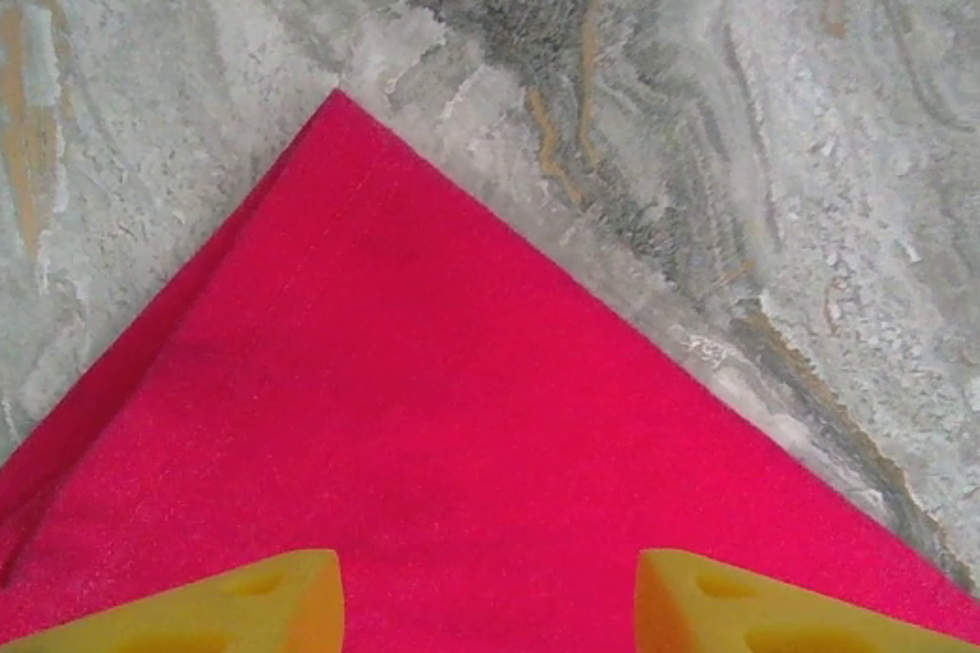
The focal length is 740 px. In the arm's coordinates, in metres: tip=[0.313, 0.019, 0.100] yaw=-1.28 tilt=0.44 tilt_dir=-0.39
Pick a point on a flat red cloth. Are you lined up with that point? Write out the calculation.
Flat red cloth: pixel (431, 463)
Spot straight below the gripper: (391, 430)
Offset right in the image ≈ 0.009 m
Offset up in the image ≈ -0.009 m
Image right, in the arm's axes = (cos(yaw), sin(yaw)) = (cos(-1.28), sin(-1.28)) = (0.287, -0.958)
Image up, in the arm's axes = (-sin(yaw), cos(yaw)) = (0.958, 0.287)
Move = offset right · image right + offset up · image up = 0.009 · (0.287, -0.958) + (-0.009) · (0.958, 0.287) = (-0.006, -0.011) m
Goal = tip + move = (0.313, 0.019) + (-0.006, -0.011) = (0.307, 0.008) m
Distance to move = √((-0.006)² + (-0.011)²) = 0.013 m
Lined up (within 0.02 m)? 0.013 < 0.02, so yes
